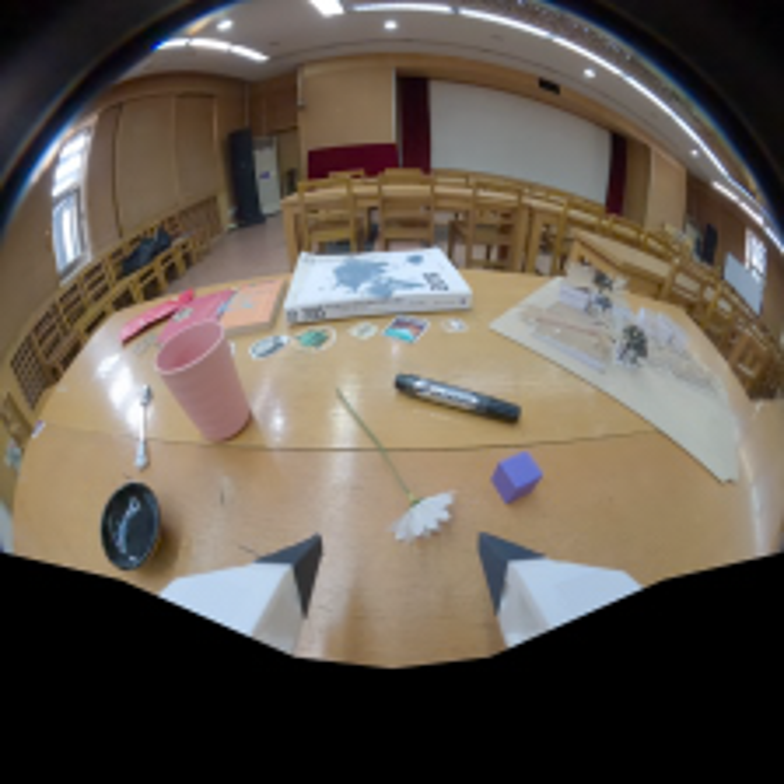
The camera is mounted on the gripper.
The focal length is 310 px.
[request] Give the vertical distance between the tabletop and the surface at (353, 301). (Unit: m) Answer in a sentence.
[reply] The surface at (353, 301) is 0.027 m above the tabletop.
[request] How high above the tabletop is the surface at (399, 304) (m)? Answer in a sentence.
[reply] Measured up from the tabletop, the surface at (399, 304) is at 0.017 m.
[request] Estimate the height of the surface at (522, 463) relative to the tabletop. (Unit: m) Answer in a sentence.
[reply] The surface at (522, 463) is 0.029 m above the tabletop.
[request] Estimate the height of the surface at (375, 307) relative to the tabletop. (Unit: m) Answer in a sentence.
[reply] Relative to the tabletop, the height of the surface at (375, 307) is 0.015 m.
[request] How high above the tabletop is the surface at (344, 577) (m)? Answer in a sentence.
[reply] The surface at (344, 577) is 0.000 m above the tabletop.
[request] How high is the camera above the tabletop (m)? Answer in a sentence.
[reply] The camera is 0.233 m above the tabletop.
